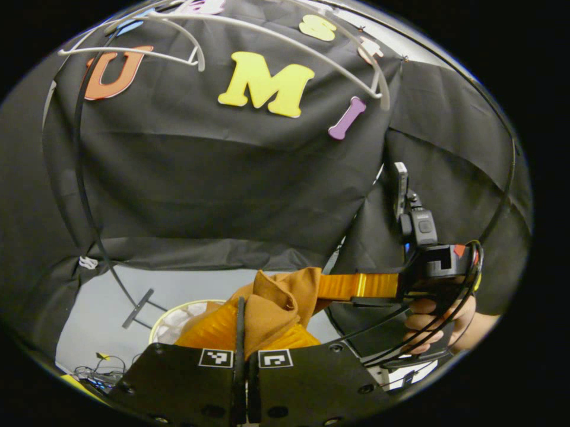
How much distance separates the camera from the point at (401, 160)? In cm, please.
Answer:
73.4cm.
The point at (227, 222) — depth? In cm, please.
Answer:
86.9cm.
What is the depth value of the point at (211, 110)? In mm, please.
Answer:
533mm.
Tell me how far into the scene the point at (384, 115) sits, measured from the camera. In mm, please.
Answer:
732mm.
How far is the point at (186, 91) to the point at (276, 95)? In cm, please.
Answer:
32.6cm.
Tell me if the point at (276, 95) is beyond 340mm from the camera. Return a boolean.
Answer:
True
